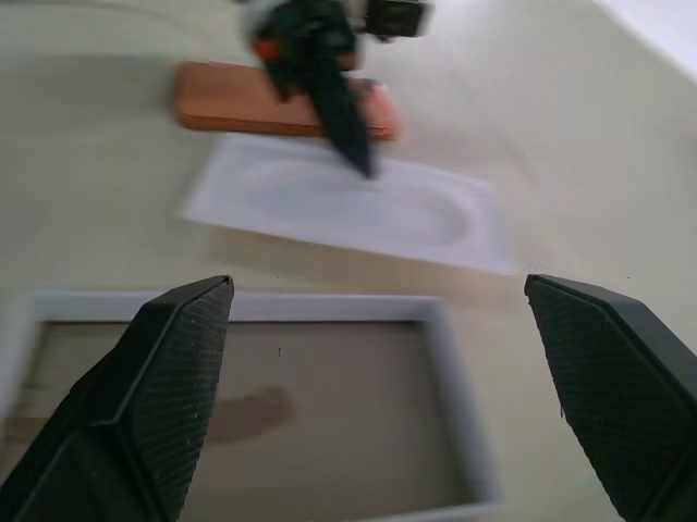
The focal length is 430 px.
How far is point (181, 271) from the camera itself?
0.705 feet

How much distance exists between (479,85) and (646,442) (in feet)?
1.481

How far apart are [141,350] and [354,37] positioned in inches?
10.06

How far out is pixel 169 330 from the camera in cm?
6.9

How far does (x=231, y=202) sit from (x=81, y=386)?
20.1cm

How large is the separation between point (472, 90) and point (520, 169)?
0.129 metres

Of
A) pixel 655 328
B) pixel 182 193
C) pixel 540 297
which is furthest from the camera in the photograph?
pixel 182 193

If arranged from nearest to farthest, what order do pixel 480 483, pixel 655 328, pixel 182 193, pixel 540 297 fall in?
pixel 655 328 → pixel 540 297 → pixel 480 483 → pixel 182 193

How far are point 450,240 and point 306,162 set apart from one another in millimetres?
110

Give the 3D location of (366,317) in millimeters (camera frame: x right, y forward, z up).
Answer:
(12, 218, -28)

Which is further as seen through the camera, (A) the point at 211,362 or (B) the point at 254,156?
(B) the point at 254,156

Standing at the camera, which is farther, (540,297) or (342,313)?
(342,313)

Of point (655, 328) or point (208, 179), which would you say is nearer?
point (655, 328)

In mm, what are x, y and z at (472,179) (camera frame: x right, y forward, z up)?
(98, 326, 62)

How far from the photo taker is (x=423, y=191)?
301mm

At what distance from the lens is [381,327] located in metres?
0.216

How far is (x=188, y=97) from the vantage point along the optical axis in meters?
0.308

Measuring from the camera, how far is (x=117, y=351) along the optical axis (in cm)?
6.5

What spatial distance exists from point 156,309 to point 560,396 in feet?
0.261

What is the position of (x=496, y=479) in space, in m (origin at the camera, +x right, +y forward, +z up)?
(0.062, 0.173, -0.089)

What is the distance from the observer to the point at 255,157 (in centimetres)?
28.7

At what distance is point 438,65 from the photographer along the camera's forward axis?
458 millimetres

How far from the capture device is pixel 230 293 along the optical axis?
0.100m
